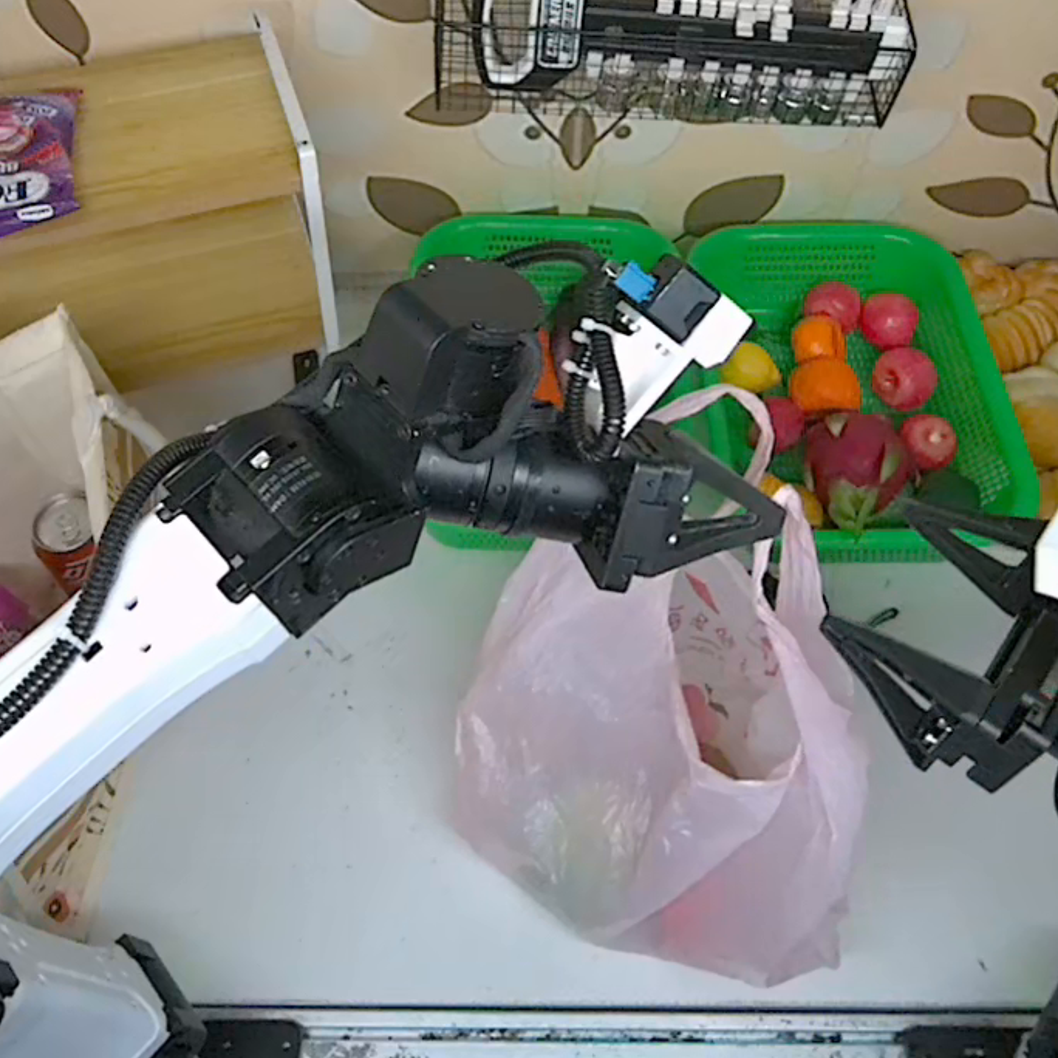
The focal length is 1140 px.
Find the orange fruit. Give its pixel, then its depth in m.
(820, 342), 1.114 m
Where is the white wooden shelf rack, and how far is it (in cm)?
(195, 246), 103.8 cm
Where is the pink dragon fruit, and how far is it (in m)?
(856, 463), 0.964 m
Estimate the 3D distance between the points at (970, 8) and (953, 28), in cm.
2.2
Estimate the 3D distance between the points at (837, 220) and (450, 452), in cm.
82.7
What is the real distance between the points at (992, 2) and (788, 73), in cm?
26.3
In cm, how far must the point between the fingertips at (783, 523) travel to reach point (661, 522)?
9.5
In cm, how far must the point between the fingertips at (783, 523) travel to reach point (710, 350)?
10.4
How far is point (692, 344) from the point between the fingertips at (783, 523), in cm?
11.1
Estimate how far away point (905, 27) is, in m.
0.844
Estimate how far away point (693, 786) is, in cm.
66.1
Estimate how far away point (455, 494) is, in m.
0.503
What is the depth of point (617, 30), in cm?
85.7
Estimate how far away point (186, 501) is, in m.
0.454
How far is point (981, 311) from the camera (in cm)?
112.2
